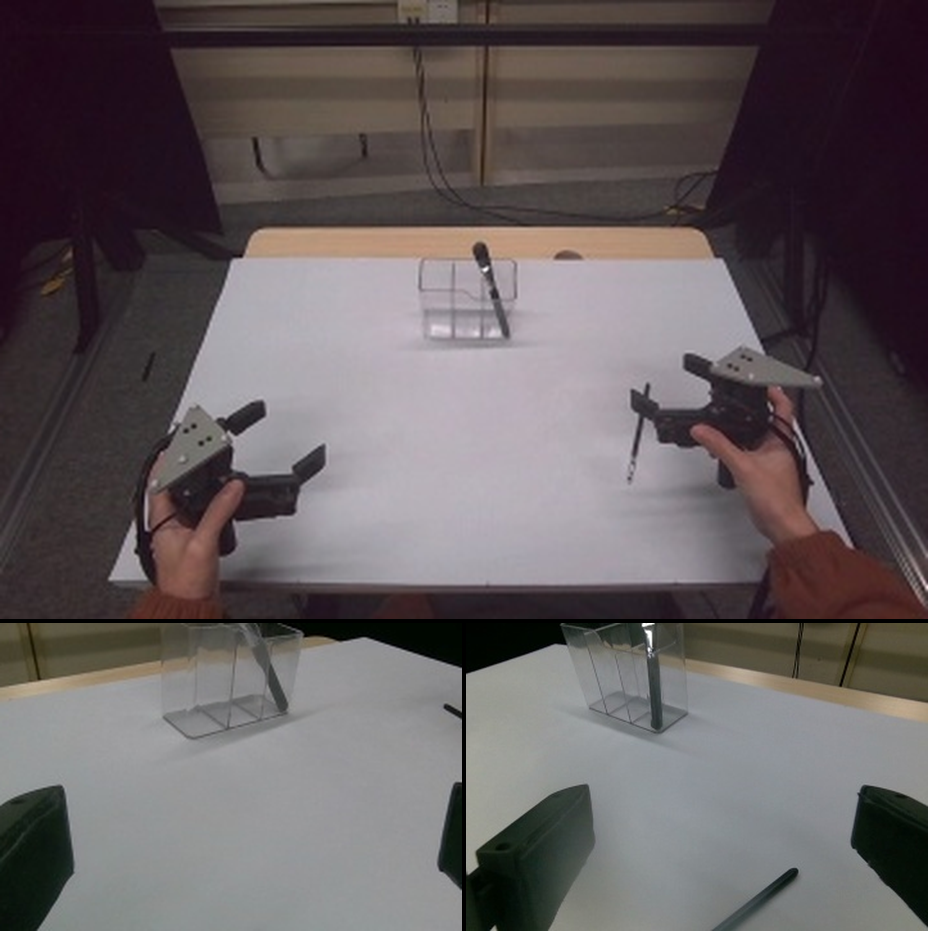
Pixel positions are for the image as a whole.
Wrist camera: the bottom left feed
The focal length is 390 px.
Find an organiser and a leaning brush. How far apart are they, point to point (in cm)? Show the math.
Organiser: pixel (232, 666), depth: about 33.9 cm
Leaning brush: pixel (258, 648), depth: about 34.6 cm
Gap across the image: about 3.0 cm
Depth gap = 34.6 - 33.9 = 0.7 cm
Total distance = sqrt(gap across the image^2 + depth gap^2) = sqrt(3.0^2 + 0.7^2) = 3.1 cm
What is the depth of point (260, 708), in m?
0.387
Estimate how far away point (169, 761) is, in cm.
32.4
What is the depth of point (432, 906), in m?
0.217
